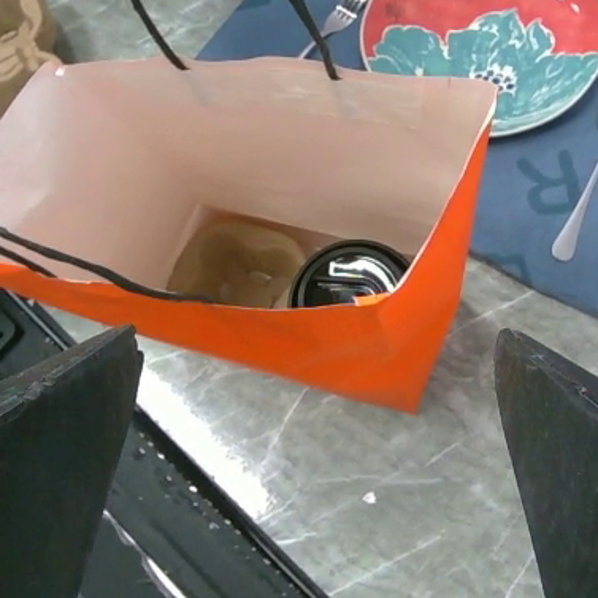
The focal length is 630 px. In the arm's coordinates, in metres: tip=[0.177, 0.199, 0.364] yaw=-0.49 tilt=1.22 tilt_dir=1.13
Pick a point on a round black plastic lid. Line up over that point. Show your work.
Round black plastic lid: at (348, 276)
Spot straight below the gripper: (404, 442)
Offset right in the image ~ -0.026 m
Offset up in the image ~ 0.095 m
Image right, in the arm's axes = (cos(yaw), sin(yaw)) = (cos(-0.49), sin(-0.49)) = (0.882, -0.471)
Image up, in the arm's axes = (-sin(yaw), cos(yaw)) = (0.471, 0.882)
Move = offset right * image right + offset up * image up = -0.026 * (0.882, -0.471) + 0.095 * (0.471, 0.882) = (0.022, 0.096) m
Goal = tip + move = (0.177, 0.199) + (0.022, 0.096) = (0.199, 0.295) m
Distance to move = sqrt(0.022**2 + 0.096**2) = 0.098 m
Lined up already (within 0.02 m)? 0.098 >= 0.02, so no
